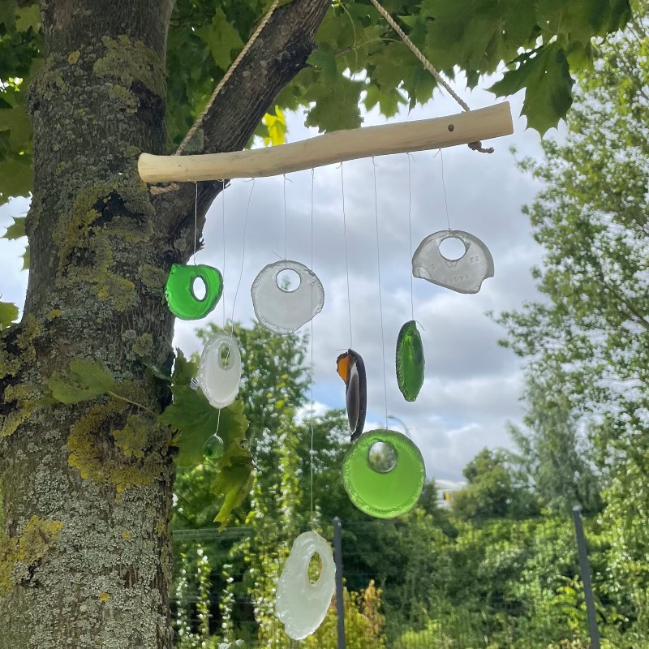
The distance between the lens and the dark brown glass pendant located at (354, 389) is 94 cm.
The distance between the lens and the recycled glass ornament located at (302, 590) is 93 cm.
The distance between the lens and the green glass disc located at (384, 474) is 91 cm.
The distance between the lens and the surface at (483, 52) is 119 cm.
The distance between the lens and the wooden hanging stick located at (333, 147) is 92 cm.
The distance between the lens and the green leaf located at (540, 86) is 122 cm.
